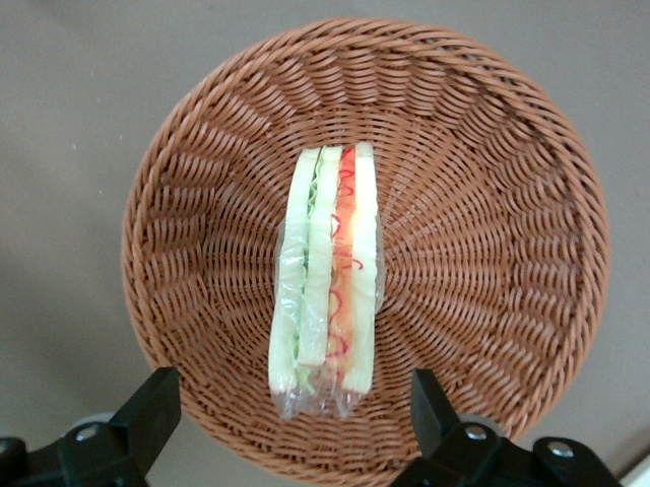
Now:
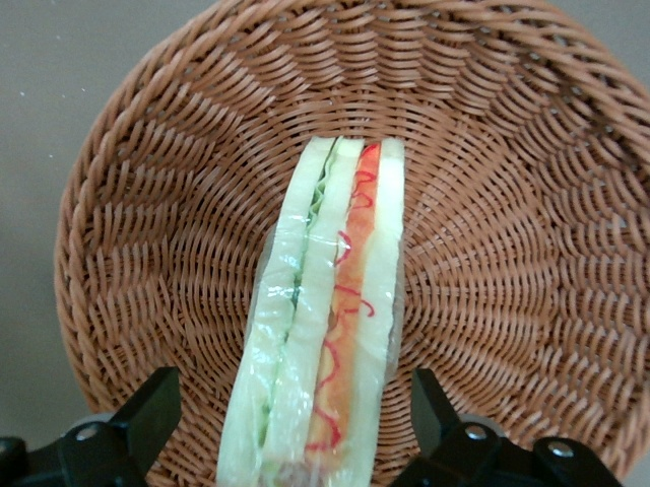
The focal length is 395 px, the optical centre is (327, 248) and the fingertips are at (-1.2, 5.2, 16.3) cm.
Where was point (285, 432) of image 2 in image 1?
[310, 344]
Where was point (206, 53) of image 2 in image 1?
[218, 99]
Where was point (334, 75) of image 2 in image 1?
[313, 100]
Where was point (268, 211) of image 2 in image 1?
[276, 211]
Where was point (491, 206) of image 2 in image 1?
[447, 183]
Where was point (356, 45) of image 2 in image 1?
[327, 77]
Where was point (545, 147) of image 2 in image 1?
[480, 133]
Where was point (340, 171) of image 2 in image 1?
[327, 172]
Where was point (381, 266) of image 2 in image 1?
[364, 234]
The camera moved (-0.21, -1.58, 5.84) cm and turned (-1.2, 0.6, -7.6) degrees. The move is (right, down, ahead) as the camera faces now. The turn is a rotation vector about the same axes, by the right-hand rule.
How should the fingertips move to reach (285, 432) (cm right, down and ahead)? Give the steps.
In image 1: (310, 344)
Lens distortion: small
Corrected for the turn = (310, 344) rotated by (1.2, -0.6, 7.6) degrees = (294, 332)
Disparity in y = 332 − 432 = -100 px
Pixels from centre = 332 − 248 = 84 px
Depth = (focal length × move down − pixels from centre × move ahead) / disparity = (395 × (-1.58) − 84 × 5.84) / (-100) = (-624.1 − 490.56) / (-100) = -1114.66 / (-100) = 11.1 cm
Right of the camera = (x − centre x) × depth / focal length = (285 − 327) × 11.1 / 395 = -1.2 cm
Down from the camera = (y − centre y) × depth / focal length = (432 − 248) × 11.1 / 395 = 5.2 cm
Offset = (right, down, depth) − fingertips = (-1.2, 5.2, 11.1) − (-1.2, 5.2, 16.3) = (0.0, 0.0, -5.2) cm
If I closed now, would that point be between the fingertips? no
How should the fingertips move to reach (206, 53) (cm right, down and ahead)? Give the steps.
In image 1: (218, 99)
Lens distortion: small
Corrected for the turn = (218, 99) rotated by (1.2, -0.6, 7.6) degrees = (234, 75)
Disparity in x = 234 − 206 = 28 px
Pixels from centre = 234 − 327 = -93 px
Depth = (focal length × move right − pixels from centre × move ahead) / disparity = (395 × (-0.21) − (-93) × 5.84) / 28 = (-82.95 − (-543.12)) / 28 = 460.17 / 28 = 16.4 cm
Right of the camera = (x − centre x) × depth / focal length = (206 − 327) × 16.4 / 395 = -5.0 cm
Down from the camera = (y − centre y) × depth / focal length = (53 − 248) × 16.4 / 395 = -8.1 cm
Offset = (right, down, depth) − fingertips = (-5.0, -8.1, 16.4) − (-1.2, 5.2, 16.3) = (-3.8, -13.3, 0.1) cm
If I closed now, would that point be between the fingertips? no
